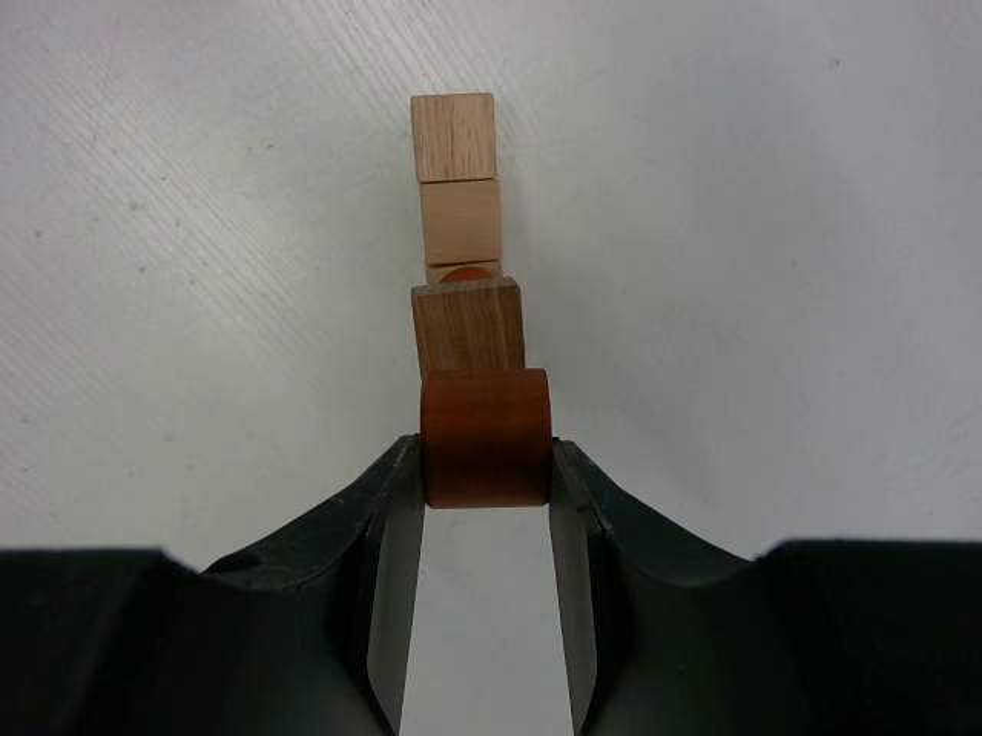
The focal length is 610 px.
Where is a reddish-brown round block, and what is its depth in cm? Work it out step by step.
Position in the image: (485, 420)
Endpoints: (485, 372), (487, 507)
Size in the image = √((487 - 485)² + (507 - 372)²) = 135 px
Actual size ≈ 3.2 cm
Distance = focal length · actual size / size in the image = 610 · 3.2 / 135 = 14.5 cm
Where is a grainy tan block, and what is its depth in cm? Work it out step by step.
Position in the image: (451, 123)
Endpoints: (452, 96), (455, 180)
Size in the image = √((455 - 452)² + (180 - 96)²) = 84 px
Actual size ≈ 2.9 cm
Distance = focal length · actual size / size in the image = 610 · 2.9 / 84 = 21.1 cm
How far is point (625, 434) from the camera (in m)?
0.299
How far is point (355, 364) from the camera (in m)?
0.271
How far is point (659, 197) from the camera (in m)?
0.262
